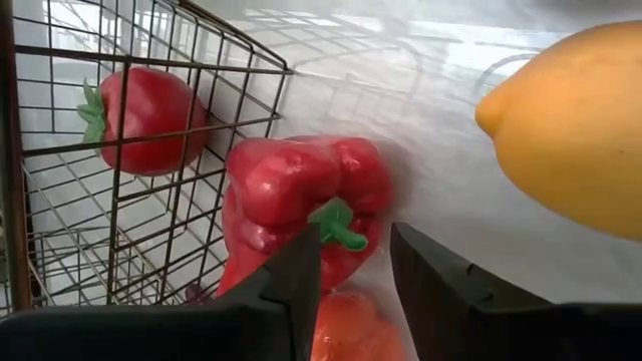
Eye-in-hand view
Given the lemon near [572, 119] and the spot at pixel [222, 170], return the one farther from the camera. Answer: the spot at pixel [222, 170]
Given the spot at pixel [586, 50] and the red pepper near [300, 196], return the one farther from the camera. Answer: the red pepper near [300, 196]
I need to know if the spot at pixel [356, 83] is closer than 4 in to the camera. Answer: no
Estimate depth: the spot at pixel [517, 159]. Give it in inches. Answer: approximately 3.5 in
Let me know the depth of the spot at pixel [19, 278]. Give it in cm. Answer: approximately 10.4 cm
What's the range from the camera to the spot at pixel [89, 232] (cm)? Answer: approximately 40.5 cm
